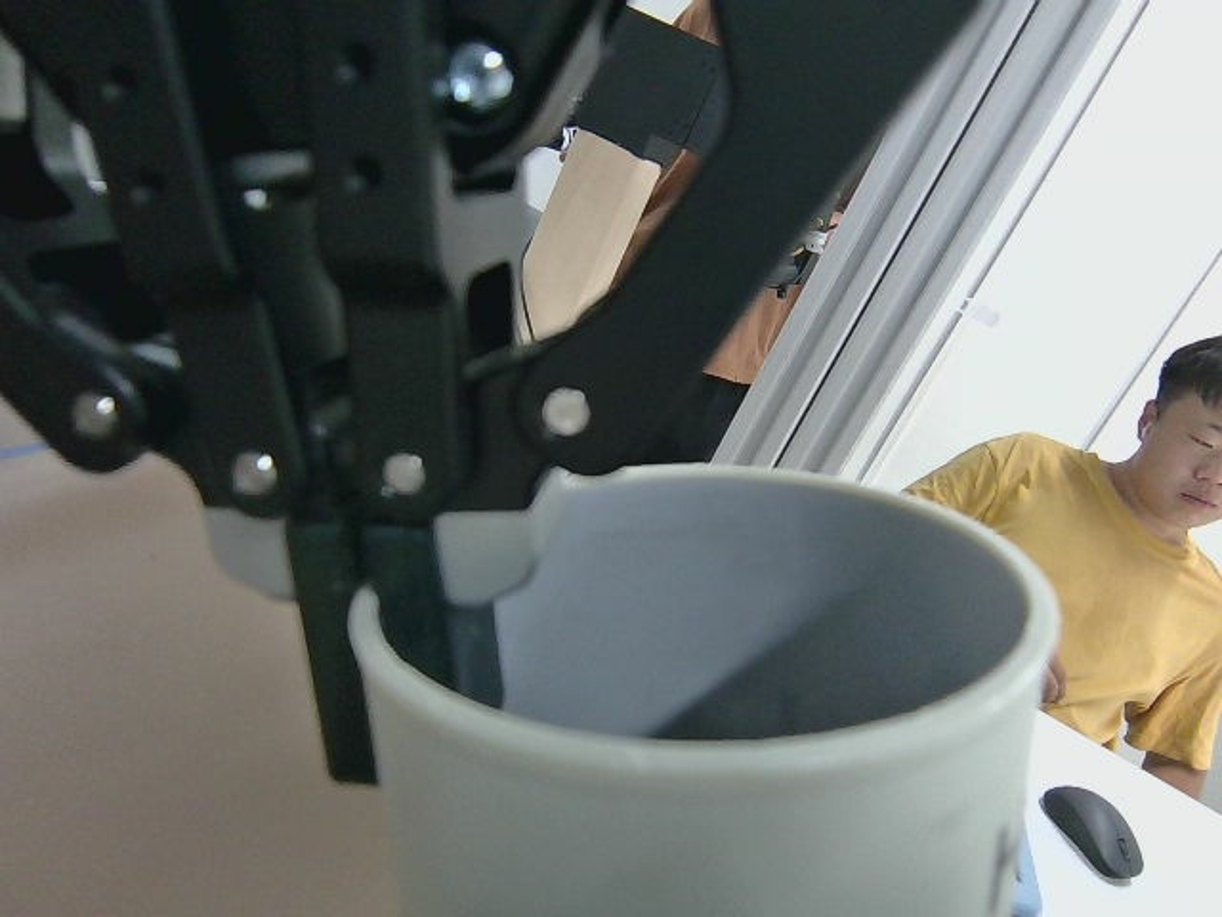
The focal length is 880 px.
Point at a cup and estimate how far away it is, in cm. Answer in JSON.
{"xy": [770, 673], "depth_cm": 15.2}
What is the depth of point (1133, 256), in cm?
207.4
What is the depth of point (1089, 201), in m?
2.076
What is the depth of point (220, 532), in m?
0.113
